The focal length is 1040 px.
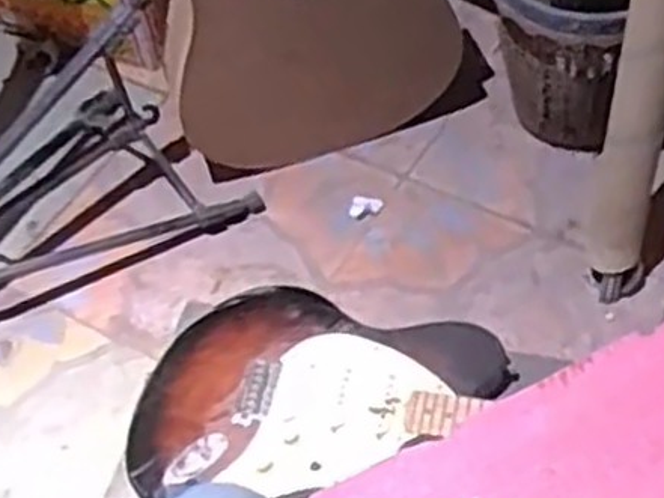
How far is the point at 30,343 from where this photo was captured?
4.395ft

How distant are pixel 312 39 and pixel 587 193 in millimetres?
413

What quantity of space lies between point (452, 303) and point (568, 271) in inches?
6.39

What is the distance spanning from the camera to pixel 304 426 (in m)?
1.177

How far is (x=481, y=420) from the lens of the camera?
0.767 metres

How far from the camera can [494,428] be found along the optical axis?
760 millimetres

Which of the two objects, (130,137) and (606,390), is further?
(130,137)

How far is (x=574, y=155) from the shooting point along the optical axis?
143.1 cm

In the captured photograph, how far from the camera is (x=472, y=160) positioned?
57.08 inches

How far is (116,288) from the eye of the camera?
1382 millimetres

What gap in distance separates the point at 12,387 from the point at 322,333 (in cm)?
39.4

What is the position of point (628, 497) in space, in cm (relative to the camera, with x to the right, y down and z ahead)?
(20.6, 17.2, 71.6)

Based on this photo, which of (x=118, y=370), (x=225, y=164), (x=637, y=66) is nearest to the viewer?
(x=637, y=66)

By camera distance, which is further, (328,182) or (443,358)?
(328,182)

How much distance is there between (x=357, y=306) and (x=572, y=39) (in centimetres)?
42.7

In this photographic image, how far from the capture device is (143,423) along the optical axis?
4.031 ft

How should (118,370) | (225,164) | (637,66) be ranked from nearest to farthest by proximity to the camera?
(637,66) → (118,370) → (225,164)

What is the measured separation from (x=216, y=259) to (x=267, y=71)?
25.9 cm

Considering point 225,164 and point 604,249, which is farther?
point 225,164

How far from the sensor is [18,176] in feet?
4.620

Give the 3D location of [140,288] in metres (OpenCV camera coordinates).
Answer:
(-0.249, 0.051, 1.384)

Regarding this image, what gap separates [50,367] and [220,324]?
0.721ft

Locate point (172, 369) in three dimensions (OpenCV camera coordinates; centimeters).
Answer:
(-19.1, 14.5, 127.5)
